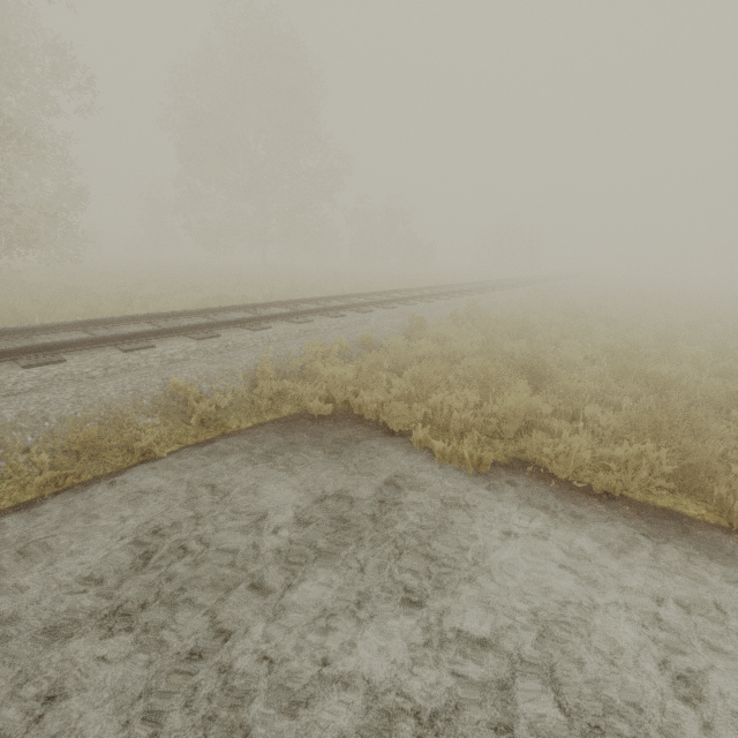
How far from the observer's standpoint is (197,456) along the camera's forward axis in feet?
15.0

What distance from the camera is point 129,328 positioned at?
25.0 feet

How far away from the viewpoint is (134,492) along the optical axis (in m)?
3.89

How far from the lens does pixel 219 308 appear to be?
30.1 feet

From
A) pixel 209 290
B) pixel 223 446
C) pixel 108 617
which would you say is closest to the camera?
pixel 108 617

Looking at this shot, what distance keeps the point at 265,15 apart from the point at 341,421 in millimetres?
29982

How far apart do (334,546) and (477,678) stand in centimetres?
145

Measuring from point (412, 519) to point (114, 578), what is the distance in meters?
2.59

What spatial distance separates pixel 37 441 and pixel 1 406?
81cm

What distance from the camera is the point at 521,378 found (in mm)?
6457

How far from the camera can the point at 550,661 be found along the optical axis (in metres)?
2.54

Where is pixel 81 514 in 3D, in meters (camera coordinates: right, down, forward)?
(-2.77, 1.40, 3.55)

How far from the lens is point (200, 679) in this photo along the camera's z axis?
233 cm

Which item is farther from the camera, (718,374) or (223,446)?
(718,374)

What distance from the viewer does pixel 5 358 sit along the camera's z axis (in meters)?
5.21

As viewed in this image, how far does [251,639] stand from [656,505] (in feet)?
13.7

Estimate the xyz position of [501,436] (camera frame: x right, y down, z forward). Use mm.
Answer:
(1881, 961, 5258)

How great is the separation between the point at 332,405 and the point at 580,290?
25129 millimetres

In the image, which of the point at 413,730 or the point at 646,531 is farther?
the point at 646,531

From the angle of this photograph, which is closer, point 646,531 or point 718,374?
point 646,531

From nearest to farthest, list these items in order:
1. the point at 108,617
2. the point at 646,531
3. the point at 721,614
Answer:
the point at 108,617 → the point at 721,614 → the point at 646,531
